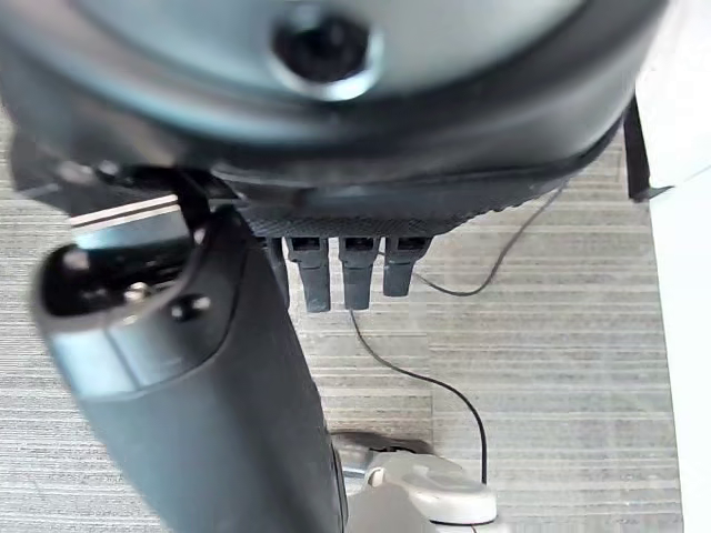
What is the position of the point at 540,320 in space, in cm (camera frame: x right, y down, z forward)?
(34.1, 7.8, 61.7)

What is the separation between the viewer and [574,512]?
0.582 metres

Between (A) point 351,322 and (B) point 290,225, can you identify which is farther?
(A) point 351,322

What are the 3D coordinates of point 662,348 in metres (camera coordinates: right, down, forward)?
(0.552, 0.126, 0.599)

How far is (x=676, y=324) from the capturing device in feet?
1.969

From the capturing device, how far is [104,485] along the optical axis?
2.196 ft

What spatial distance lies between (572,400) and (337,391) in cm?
42.3

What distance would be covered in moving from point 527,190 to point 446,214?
0.054 ft

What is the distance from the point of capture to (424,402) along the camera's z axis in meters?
0.616

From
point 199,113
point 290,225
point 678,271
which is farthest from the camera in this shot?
point 678,271

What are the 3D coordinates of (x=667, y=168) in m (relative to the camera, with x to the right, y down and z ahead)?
(0.587, -0.206, 0.626)

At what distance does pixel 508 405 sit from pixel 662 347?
0.296 m

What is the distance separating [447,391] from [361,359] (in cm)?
16.6

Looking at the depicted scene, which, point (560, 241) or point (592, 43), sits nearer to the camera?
point (592, 43)

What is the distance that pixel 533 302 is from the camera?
622mm

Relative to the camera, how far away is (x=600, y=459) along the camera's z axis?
58.6cm

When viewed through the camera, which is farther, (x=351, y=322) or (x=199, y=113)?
(x=351, y=322)

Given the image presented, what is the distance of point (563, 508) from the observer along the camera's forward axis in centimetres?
58.4

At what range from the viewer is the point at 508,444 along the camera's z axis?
0.599 m

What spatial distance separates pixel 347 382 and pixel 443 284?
260mm

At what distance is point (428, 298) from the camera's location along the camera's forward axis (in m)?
0.636

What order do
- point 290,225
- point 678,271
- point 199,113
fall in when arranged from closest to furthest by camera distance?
point 199,113
point 290,225
point 678,271

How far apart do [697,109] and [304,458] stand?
0.841m
